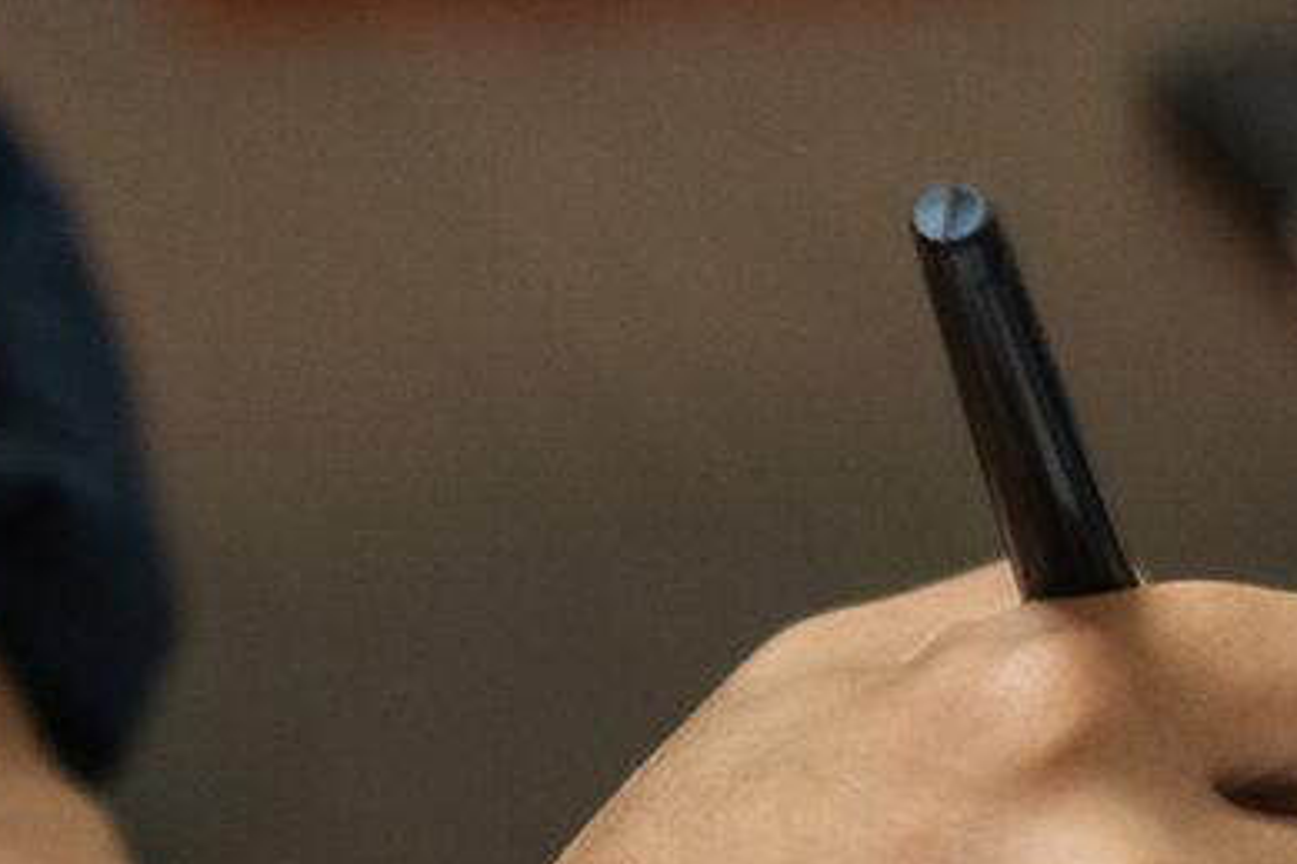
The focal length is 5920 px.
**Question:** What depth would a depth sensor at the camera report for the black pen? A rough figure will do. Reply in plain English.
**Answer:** The black pen has a depth from the camera of 49 cm.

